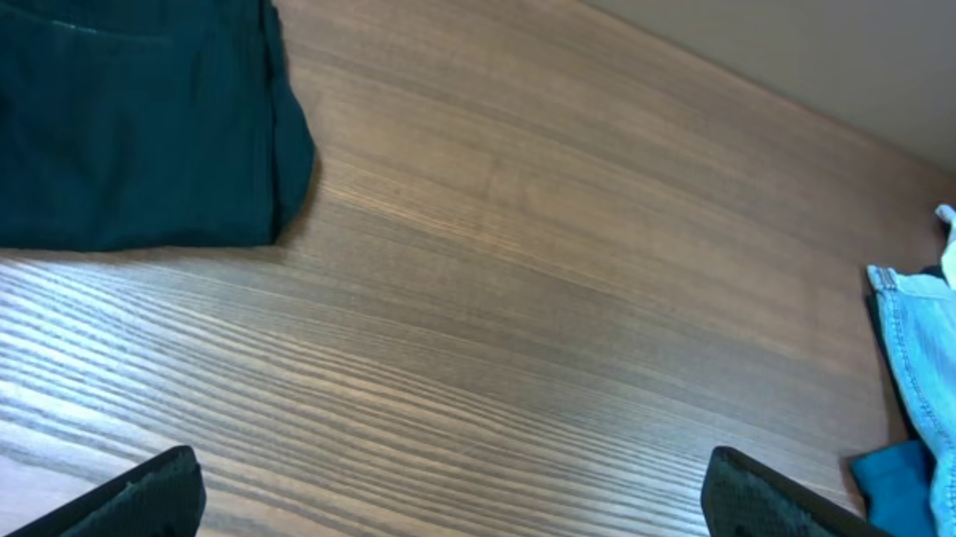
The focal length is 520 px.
- For alignment with the cloth at pixel [127, 137], how should the TCP move sideways and vertically in the tool frame? Give it in inches. Count right and up as positive.
= (-8.9, 0.4)
- Tell me the along-axis distance from the gripper's tips to the cloth at pixel [127, 137]. Give it in inches.
= 11.5
